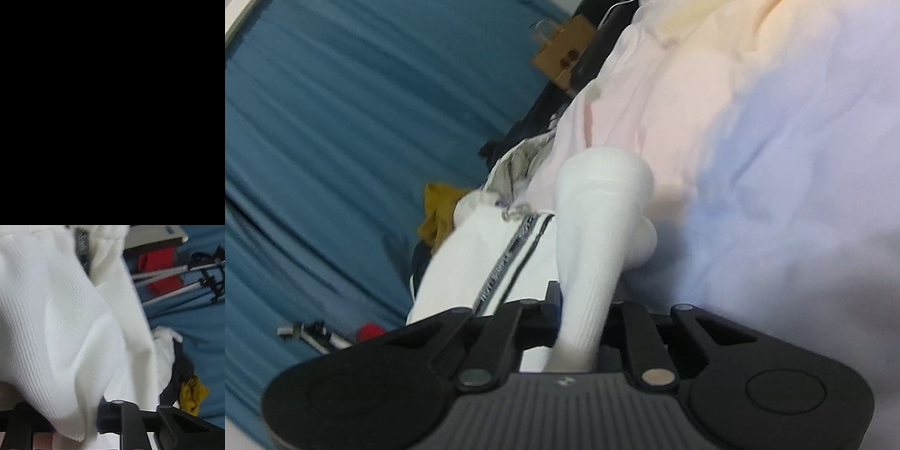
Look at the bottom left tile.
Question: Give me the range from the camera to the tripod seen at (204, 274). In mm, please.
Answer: Roughly 1135 mm.

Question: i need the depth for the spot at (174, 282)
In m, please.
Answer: Roughly 1.324 m.

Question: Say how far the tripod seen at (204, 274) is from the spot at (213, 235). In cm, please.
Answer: Roughly 38.0 cm.

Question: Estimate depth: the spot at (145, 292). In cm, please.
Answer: Roughly 141.0 cm.

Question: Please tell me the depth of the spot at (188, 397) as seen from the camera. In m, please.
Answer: Roughly 1.212 m.

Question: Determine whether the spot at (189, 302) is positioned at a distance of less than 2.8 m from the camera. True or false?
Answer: True.

